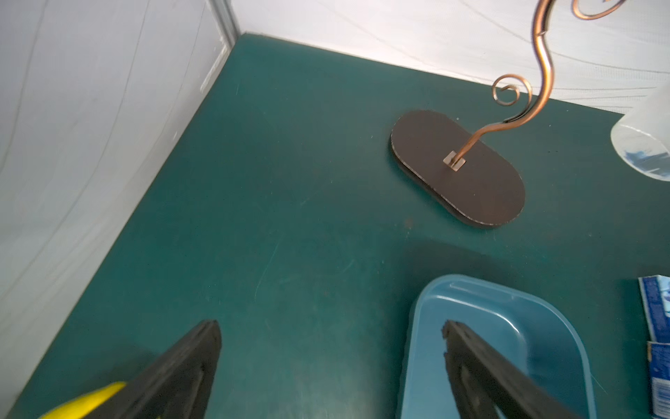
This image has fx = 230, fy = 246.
Identify the one closer to the camera: point (140, 279) or point (476, 288).
[a] point (476, 288)
[b] point (140, 279)
[a] point (476, 288)

In this image, which is closer: point (513, 372) or point (234, 323)?
[a] point (234, 323)
[b] point (513, 372)
[b] point (513, 372)

Give the range difference of point (567, 75) relative to point (265, 392).
[a] 113 millimeters
[b] 72 millimeters
[a] 113 millimeters

how far away is point (180, 251) from the camera in this shot
[a] 643 millimeters
[b] 1229 millimeters
[c] 176 millimeters
[d] 336 millimeters
[d] 336 millimeters

